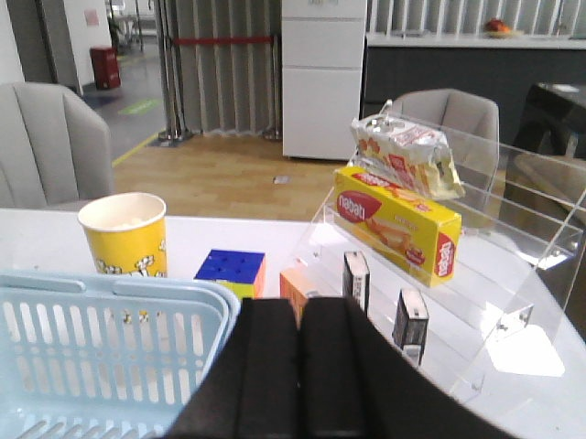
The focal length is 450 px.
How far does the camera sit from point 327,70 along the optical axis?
323.0 cm

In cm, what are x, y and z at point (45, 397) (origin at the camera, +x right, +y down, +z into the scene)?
(-28.8, 22.2, 53.5)

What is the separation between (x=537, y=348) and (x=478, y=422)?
68.9cm

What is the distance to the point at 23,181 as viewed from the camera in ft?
5.496

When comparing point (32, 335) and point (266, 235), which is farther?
point (266, 235)

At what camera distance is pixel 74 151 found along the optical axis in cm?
172.8

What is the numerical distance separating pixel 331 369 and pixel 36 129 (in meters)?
1.857

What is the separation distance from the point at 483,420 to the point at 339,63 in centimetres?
331.1

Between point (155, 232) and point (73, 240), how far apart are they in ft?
1.206

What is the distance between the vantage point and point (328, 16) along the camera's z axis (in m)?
3.065

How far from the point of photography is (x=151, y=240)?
634mm

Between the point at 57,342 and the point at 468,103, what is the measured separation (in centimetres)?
142.1

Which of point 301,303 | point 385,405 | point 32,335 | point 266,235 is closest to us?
point 385,405

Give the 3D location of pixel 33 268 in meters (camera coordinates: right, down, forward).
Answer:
(-0.463, 0.107, 0.820)

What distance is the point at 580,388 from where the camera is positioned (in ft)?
1.920

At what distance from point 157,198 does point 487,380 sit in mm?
524

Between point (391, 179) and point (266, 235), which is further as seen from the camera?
point (266, 235)

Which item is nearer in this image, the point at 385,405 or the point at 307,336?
the point at 385,405

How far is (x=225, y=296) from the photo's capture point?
0.447 meters

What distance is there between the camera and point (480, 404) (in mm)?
563

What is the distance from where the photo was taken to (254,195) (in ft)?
9.805

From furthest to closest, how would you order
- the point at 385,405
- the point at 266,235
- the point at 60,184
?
the point at 60,184 → the point at 266,235 → the point at 385,405

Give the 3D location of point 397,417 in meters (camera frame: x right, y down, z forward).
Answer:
(0.016, 0.031, 0.068)
